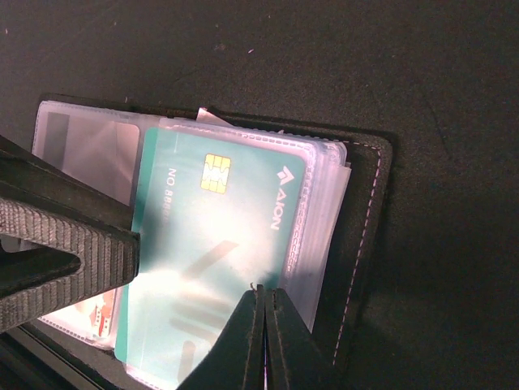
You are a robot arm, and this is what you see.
What's the straight-line gap from fingertip to the teal credit card? Answer: Distance is 3.5 cm.
